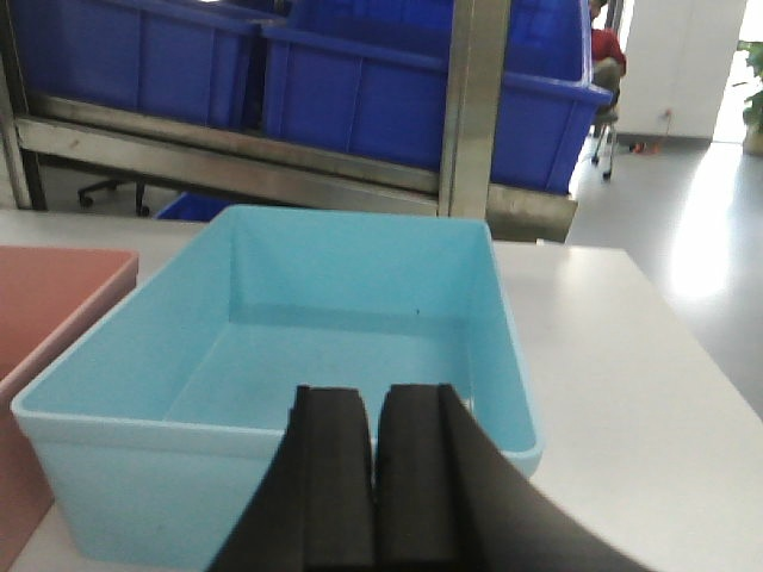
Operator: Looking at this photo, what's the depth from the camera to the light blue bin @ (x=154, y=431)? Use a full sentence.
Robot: The distance between the lens and the light blue bin @ (x=154, y=431) is 286 mm.
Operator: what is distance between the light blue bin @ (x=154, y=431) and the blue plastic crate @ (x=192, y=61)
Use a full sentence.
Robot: The distance from the light blue bin @ (x=154, y=431) to the blue plastic crate @ (x=192, y=61) is 622 mm.
